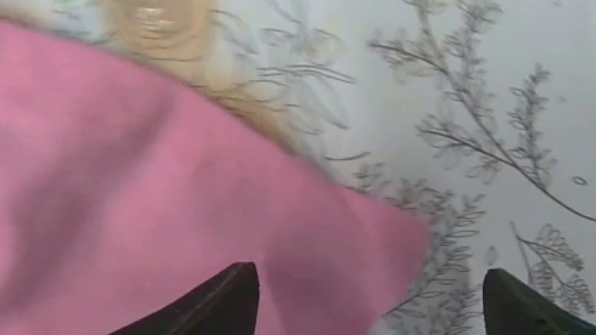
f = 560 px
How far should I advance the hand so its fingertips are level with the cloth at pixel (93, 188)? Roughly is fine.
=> 2 centimetres along the approach axis.
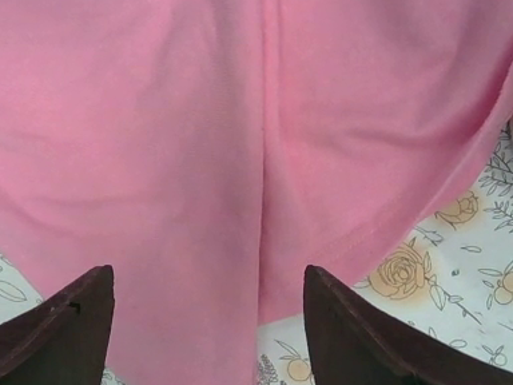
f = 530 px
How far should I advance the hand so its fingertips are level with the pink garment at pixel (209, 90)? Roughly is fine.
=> 11 centimetres along the approach axis.
